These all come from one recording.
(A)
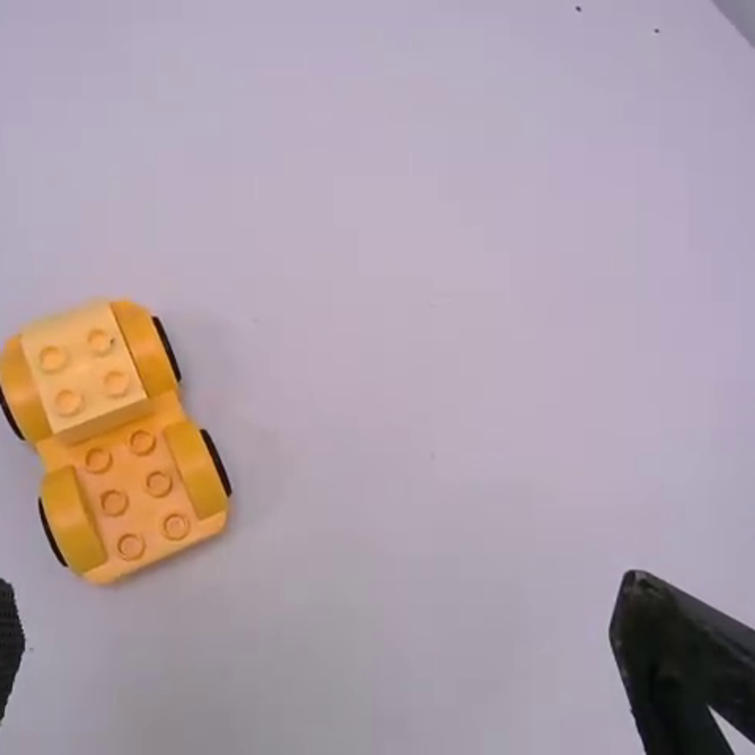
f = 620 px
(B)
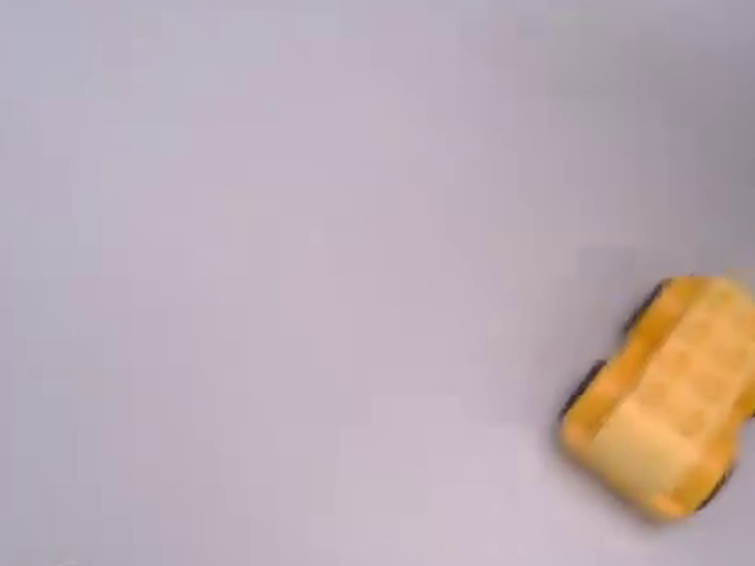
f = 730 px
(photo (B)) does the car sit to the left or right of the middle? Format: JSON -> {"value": "right"}
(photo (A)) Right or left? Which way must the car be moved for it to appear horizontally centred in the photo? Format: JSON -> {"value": "right"}
